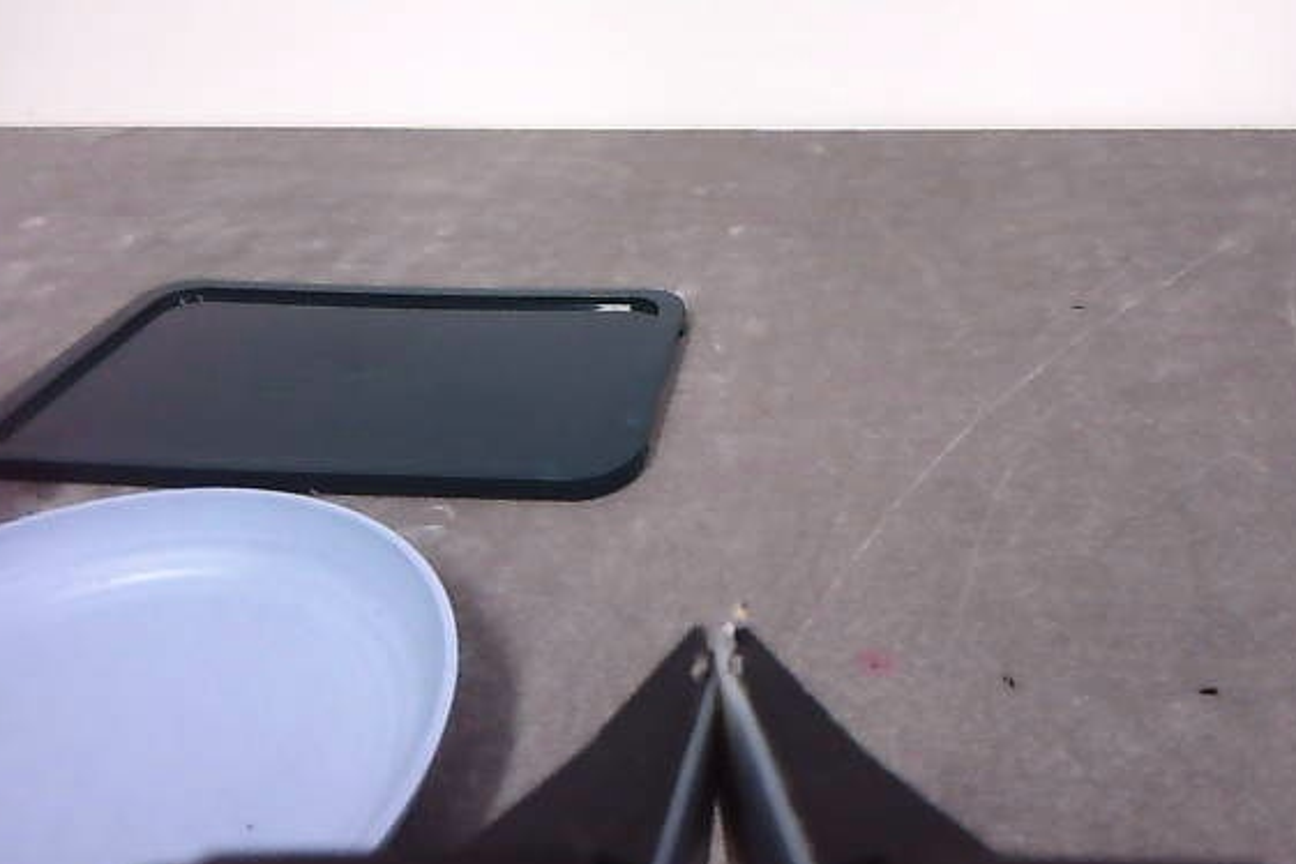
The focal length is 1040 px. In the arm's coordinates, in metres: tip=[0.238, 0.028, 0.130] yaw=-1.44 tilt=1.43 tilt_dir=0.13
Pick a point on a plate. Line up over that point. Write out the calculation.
Plate: pixel (206, 669)
Going straight down, the gripper lands: below the image
Offset right in the image ≈ -0.152 m
Offset up in the image ≈ 0.143 m
Image right, in the arm's axes = (cos(yaw), sin(yaw)) = (cos(-1.44), sin(-1.44)) = (0.130, -0.991)
Image up, in the arm's axes = (-sin(yaw), cos(yaw)) = (0.991, 0.130)
Move = offset right × image right + offset up × image up = -0.152 × (0.130, -0.991) + 0.143 × (0.991, 0.130) = (0.122, 0.169) m
Goal = tip + move = (0.238, 0.028) + (0.122, 0.169) = (0.360, 0.197) m
Length of the move = √(0.122² + 0.169²) = 0.208 m
Lined up to begin with (within 0.02 m)? 0.208 ≥ 0.02, so no
